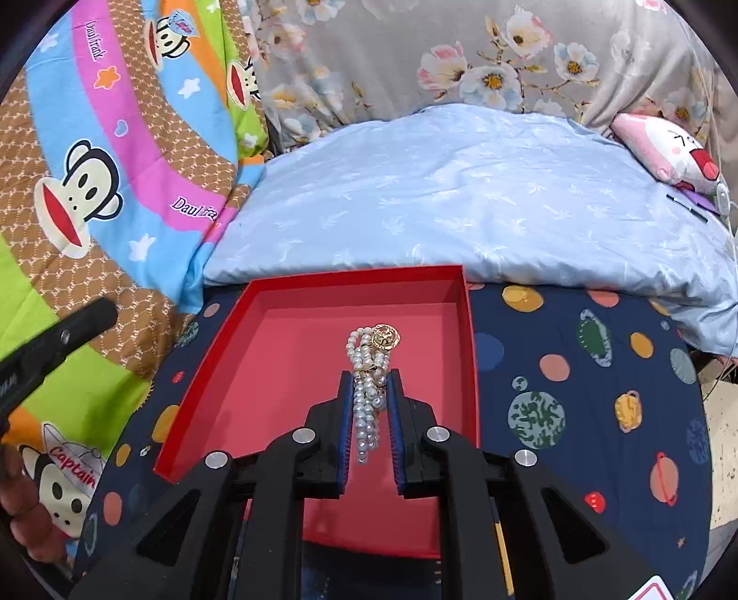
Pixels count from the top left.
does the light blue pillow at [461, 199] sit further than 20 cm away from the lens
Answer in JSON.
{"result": true}
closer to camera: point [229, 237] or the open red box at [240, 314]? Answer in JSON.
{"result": "open red box at [240, 314]"}
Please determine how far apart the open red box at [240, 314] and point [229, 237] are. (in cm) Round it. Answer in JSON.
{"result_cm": 22}
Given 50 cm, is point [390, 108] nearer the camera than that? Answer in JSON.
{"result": false}
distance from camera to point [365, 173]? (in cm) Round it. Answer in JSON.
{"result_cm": 53}
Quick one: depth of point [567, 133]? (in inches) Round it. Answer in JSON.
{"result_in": 24}
